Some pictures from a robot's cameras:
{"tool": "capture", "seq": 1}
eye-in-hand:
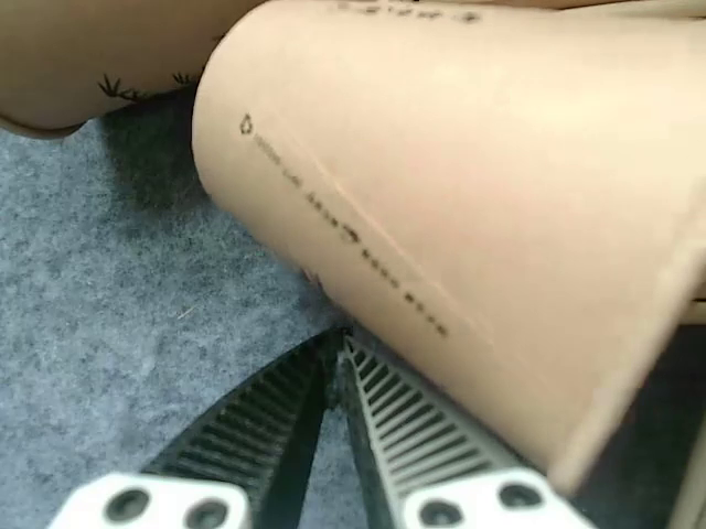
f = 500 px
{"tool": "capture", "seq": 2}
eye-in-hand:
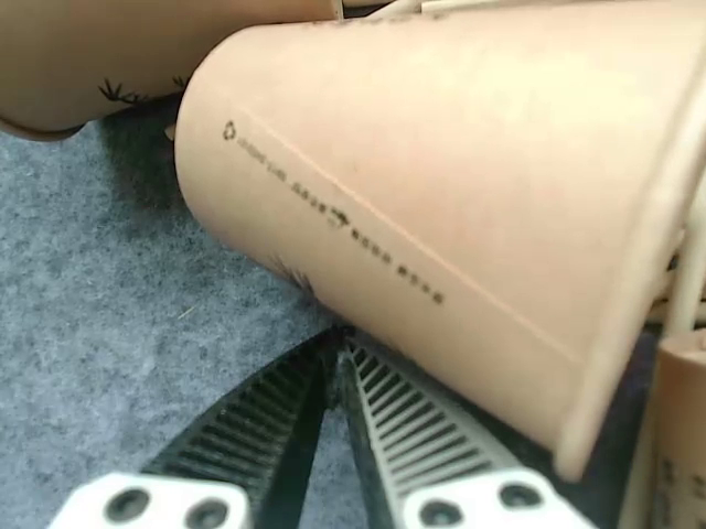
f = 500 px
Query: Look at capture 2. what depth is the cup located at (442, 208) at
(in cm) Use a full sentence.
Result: From the lens, the cup located at (442, 208) is about 6.8 cm away.
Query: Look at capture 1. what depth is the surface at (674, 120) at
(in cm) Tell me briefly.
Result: The surface at (674, 120) is at a depth of 6.1 cm.
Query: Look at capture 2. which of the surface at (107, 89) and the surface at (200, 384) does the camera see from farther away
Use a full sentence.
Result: Of the surface at (107, 89) and the surface at (200, 384), the camera is farther from the surface at (200, 384).
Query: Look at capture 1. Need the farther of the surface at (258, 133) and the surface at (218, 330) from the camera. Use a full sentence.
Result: Ranking the surface at (258, 133) and the surface at (218, 330) by depth, the farther comes out as the surface at (218, 330).
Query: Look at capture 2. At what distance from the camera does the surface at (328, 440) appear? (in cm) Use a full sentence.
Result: The range from the camera to the surface at (328, 440) is 13.9 cm.
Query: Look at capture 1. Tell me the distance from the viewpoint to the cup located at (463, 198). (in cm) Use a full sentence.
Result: From where the picture was taken, the cup located at (463, 198) is about 7.2 cm away.
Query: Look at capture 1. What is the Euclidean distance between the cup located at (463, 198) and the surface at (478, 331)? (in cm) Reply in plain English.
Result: Straight-line distance, the cup located at (463, 198) to the surface at (478, 331): 2.0 cm.
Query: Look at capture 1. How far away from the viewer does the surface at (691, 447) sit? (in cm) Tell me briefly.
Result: The depth of the surface at (691, 447) is 11.9 cm.
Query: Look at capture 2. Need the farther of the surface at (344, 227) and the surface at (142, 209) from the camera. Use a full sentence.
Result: Between the surface at (344, 227) and the surface at (142, 209), the one lying at greater depth is the surface at (142, 209).
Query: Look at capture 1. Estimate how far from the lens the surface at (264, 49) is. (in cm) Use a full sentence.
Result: Judging by eye, the surface at (264, 49) is 9.0 cm from the camera.
